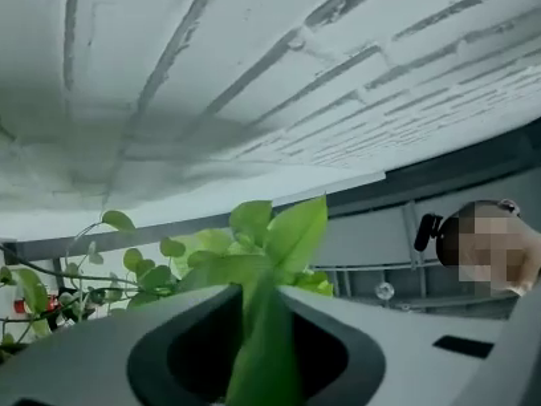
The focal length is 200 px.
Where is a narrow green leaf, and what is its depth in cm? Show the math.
Pixel: (249, 218)
Endpoints: (245, 235), (254, 201)
Span in pixels = √((254 − 245)² + (235 − 201)²) = 35 px
Actual span ≈ 9.7 cm
Depth = focal length × actual span ÷ span in pixels = 200 × 9.7 ÷ 35 = 55.4 cm
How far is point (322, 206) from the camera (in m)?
0.365
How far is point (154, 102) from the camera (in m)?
0.165
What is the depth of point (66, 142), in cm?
17.8
